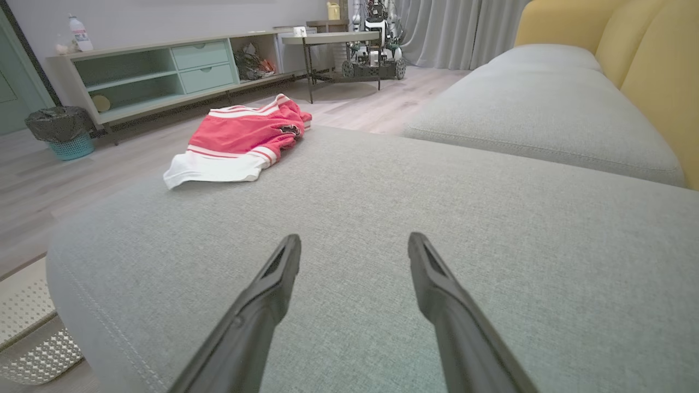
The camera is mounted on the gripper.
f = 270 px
The range from the camera to the surface at [325, 323] is 191 mm.
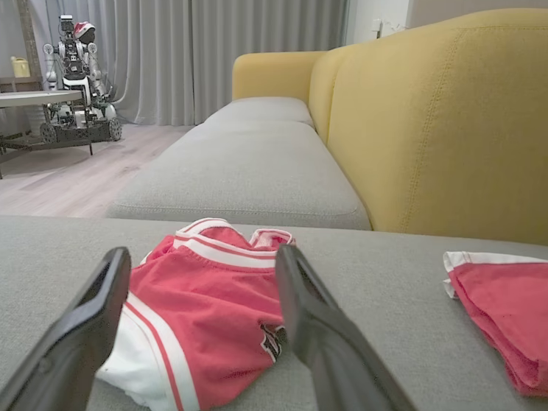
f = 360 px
The range from the camera to the surface at [113, 57] is 3555 mm.
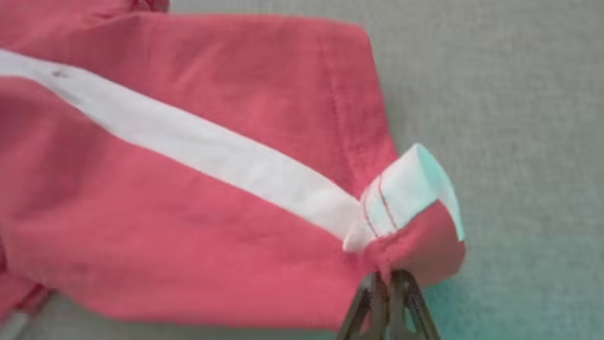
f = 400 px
The range from the camera to the surface at [105, 98] is 158 mm.
